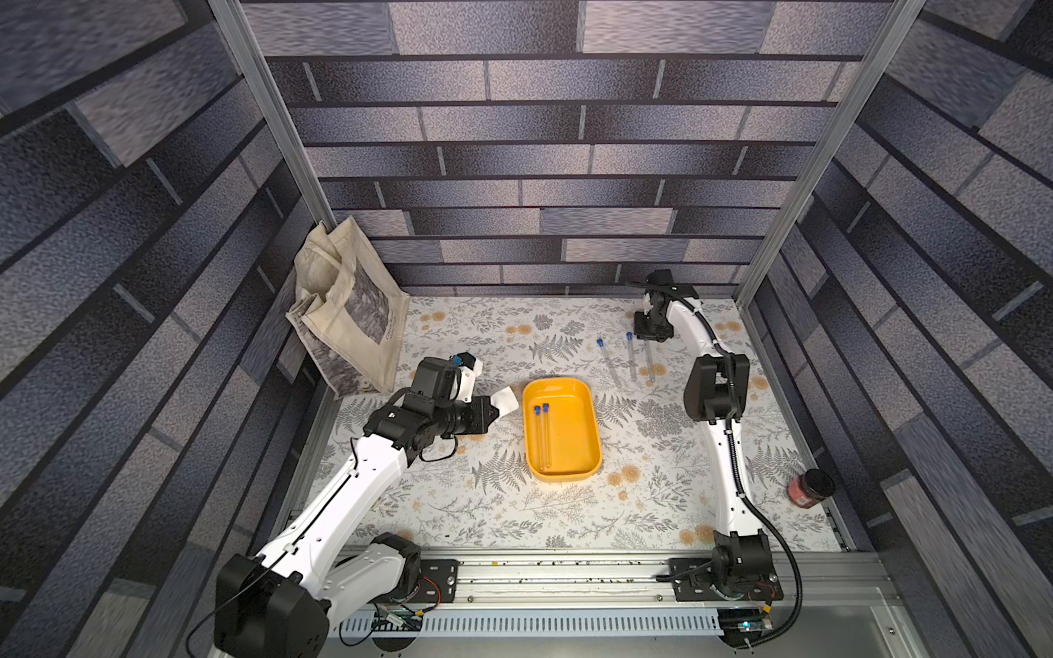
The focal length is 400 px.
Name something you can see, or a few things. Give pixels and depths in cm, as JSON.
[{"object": "beige canvas tote bag", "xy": [349, 312], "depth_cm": 91.9}]
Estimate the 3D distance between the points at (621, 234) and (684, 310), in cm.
38.5
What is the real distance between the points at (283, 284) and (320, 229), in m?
0.192
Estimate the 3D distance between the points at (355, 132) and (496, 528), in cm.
91.3
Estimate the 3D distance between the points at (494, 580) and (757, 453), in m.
0.643
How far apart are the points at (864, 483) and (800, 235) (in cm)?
59.3
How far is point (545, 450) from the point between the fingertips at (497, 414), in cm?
18.9
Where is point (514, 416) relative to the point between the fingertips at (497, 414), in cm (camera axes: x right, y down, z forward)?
2.5, 4.1, 18.4
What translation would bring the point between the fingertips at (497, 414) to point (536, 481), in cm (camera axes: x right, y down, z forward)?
7.7, 16.3, 8.1
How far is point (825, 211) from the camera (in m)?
0.923
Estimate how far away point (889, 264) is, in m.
0.748
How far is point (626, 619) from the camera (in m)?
0.721
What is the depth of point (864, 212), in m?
0.809
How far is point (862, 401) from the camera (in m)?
0.811
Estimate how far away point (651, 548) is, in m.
0.797
